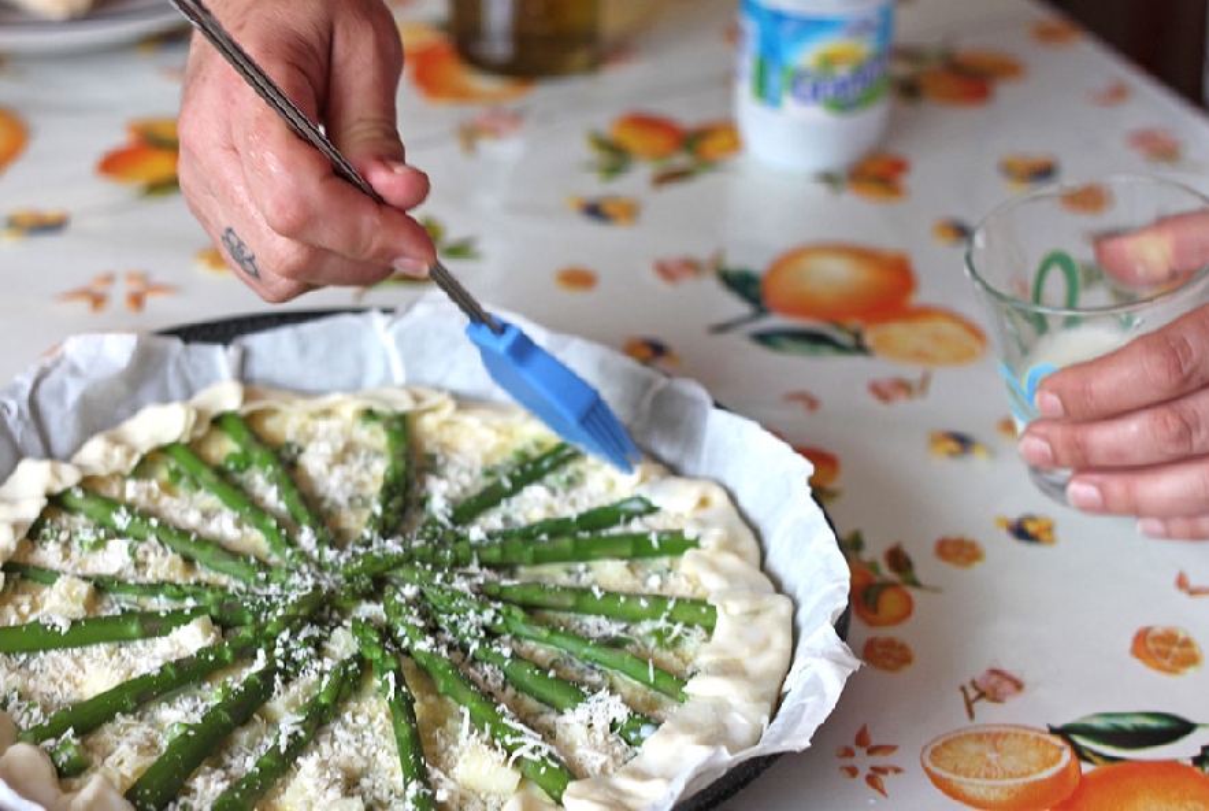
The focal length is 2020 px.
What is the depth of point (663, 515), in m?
0.658
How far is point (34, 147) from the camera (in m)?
0.875
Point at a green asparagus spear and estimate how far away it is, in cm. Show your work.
Location: (531, 552)
Edge pixels: (345, 569), (696, 541)
Size in the image = √((696 − 345)² + (569 − 541)²) = 352 px
Physical size ≈ 11.2 cm
Distance = focal length × physical size / size in the image = 2020 × 11.2 / 352 = 64.3 cm
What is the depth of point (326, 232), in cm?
59.7
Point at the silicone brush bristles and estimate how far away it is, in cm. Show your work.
Location: (553, 393)
Edge pixels: (470, 323), (635, 463)
Size in the image = √((635 − 470)² + (463 − 323)²) = 216 px
Physical size ≈ 6.9 cm
Distance = focal length × physical size / size in the image = 2020 × 6.9 / 216 = 64.5 cm
